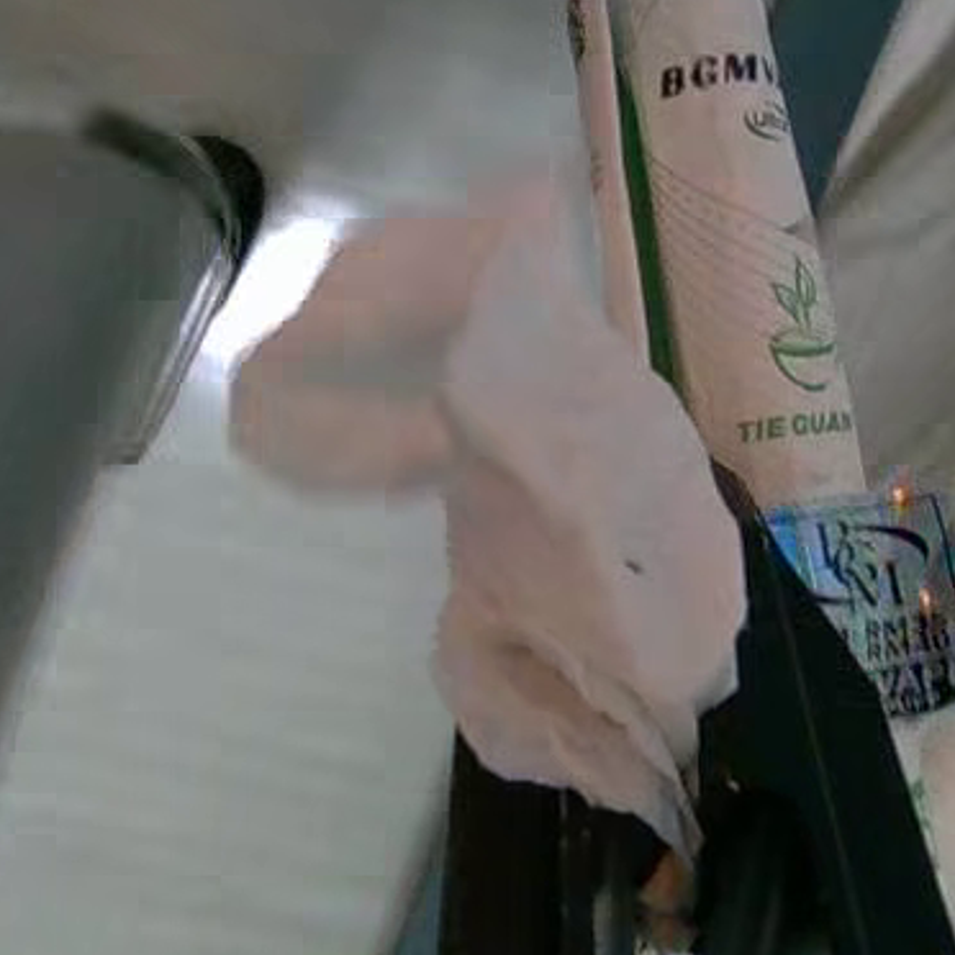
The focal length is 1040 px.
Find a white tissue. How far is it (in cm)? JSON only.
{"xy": [586, 483], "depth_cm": 6.9}
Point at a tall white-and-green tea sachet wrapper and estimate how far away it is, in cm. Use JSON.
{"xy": [712, 270], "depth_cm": 12.6}
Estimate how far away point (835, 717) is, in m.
0.070
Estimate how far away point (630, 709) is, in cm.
6.7
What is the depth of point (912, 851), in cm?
6.6
